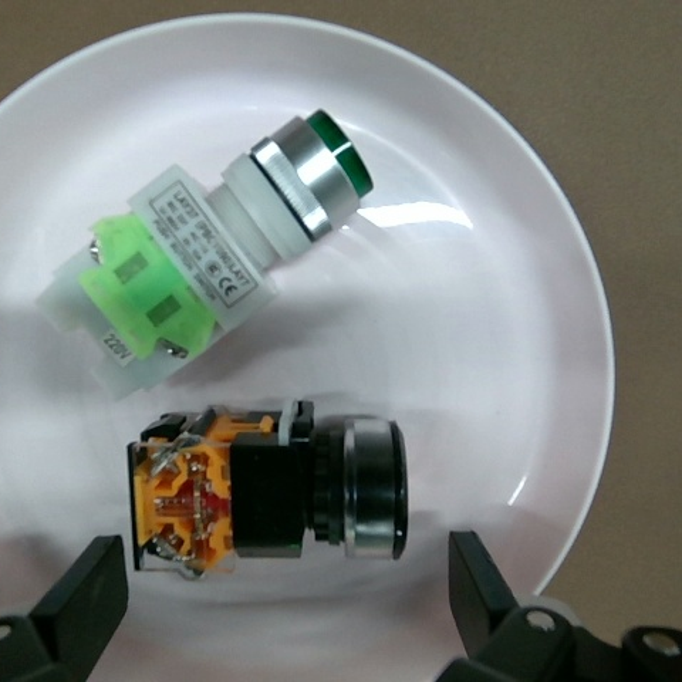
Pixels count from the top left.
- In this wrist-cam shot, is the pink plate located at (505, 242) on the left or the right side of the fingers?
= right
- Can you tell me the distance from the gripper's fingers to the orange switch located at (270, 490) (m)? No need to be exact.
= 0.04
